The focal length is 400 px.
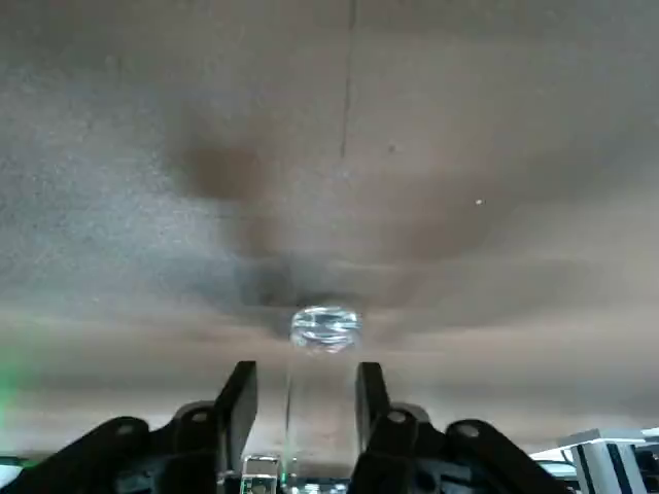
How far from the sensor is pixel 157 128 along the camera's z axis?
0.258 ft

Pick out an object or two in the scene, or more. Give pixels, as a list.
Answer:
- clear sample vial (324, 327)

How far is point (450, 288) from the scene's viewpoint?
0.136m

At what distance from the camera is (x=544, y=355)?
0.640 ft

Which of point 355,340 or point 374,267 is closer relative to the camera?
point 374,267

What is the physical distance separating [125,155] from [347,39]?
2.10 inches

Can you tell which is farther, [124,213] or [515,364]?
[515,364]

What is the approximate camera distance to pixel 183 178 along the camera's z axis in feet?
0.299

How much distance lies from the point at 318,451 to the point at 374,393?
98 millimetres

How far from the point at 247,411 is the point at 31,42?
11.6cm

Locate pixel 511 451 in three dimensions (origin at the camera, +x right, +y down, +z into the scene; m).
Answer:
(0.042, 0.047, 0.093)

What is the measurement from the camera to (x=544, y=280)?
0.130 m

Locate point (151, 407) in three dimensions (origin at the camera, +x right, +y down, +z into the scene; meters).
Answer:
(-0.140, 0.121, 0.310)

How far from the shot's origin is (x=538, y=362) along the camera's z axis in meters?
0.205

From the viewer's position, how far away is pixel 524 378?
0.229m

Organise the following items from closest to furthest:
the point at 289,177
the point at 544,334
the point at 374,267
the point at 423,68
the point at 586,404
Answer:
the point at 423,68
the point at 289,177
the point at 374,267
the point at 544,334
the point at 586,404

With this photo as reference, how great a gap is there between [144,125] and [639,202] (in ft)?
0.374

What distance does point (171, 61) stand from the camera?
0.067 metres
